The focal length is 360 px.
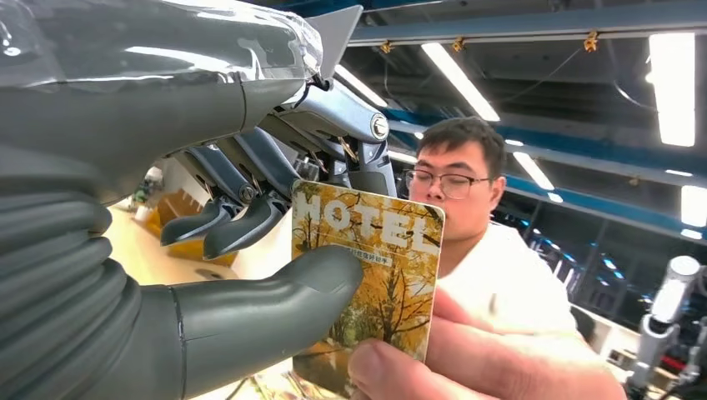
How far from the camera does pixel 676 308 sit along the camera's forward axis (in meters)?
1.366

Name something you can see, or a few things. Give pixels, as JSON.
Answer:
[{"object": "room key card", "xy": [371, 275]}]
